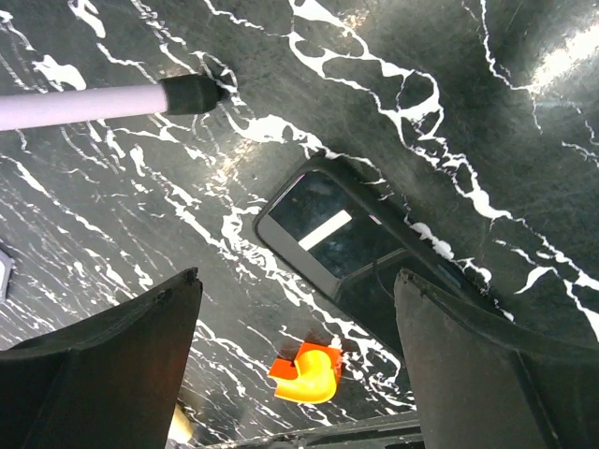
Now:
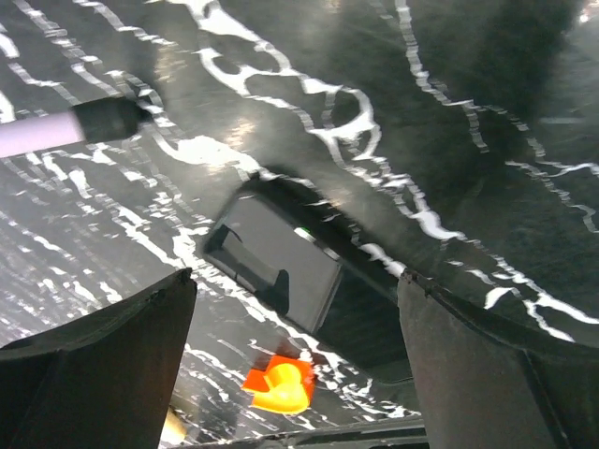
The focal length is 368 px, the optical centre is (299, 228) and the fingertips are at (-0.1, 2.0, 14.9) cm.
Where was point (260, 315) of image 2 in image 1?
[296, 299]
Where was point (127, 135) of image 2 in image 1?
[203, 110]
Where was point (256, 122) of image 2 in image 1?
[329, 102]
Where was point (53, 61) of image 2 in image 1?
[138, 42]
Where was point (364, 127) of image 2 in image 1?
[430, 109]
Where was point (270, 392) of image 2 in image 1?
[297, 380]
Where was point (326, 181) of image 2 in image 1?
[387, 160]
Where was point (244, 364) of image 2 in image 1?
[270, 353]
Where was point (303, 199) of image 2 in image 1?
[363, 178]
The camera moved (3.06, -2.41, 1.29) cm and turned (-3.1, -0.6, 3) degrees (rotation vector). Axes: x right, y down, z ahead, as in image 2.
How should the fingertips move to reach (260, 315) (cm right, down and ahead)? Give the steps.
Same point in image 1: (296, 299)
Lens distortion: small
Corrected for the turn = (296, 299) rotated by (3.1, 0.6, -3) degrees = (303, 279)
Parallax in x = 303 - 260 = 43 px
Pixels from centre = 303 - 299 = 4 px
Depth = (focal length * move right - pixels from centre * move ahead) / parallax = (368 * 3.06 - 4 * 1.29) / 43 = (1126.08 - 5.16) / 43 = 1120.92 / 43 = 26.1 cm
Right of the camera = (x - centre x) * depth / focal length = (260 - 299) * 26.1 / 368 = -2.8 cm
Down from the camera = (y - centre y) * depth / focal length = (315 - 228) * 26.1 / 368 = 6.2 cm
Offset = (right, down, depth) - fingertips = (-2.8, 6.2, 26.1) - (-0.1, 2.0, 14.9) = (-2.7, 4.2, 11.2) cm
Between the fingers? no
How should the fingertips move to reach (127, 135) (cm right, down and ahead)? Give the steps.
Same point in image 1: (203, 110)
Lens distortion: small
Corrected for the turn = (203, 110) rotated by (3.1, 0.6, -3) degrees = (199, 93)
Parallax in x = 199 - 127 = 72 px
Pixels from centre = 199 - 299 = -100 px
Depth = (focal length * move right - pixels from centre * move ahead) / parallax = (368 * 3.06 - (-100) * 1.29) / 72 = (1126.08 - (-129)) / 72 = 1255.08 / 72 = 17.4 cm
Right of the camera = (x - centre x) * depth / focal length = (127 - 299) * 17.4 / 368 = -8.1 cm
Down from the camera = (y - centre y) * depth / focal length = (135 - 228) * 17.4 / 368 = -4.4 cm
Offset = (right, down, depth) - fingertips = (-8.1, -4.4, 17.4) - (-0.1, 2.0, 14.9) = (-8.0, -6.4, 2.5) cm
Between the fingers? no
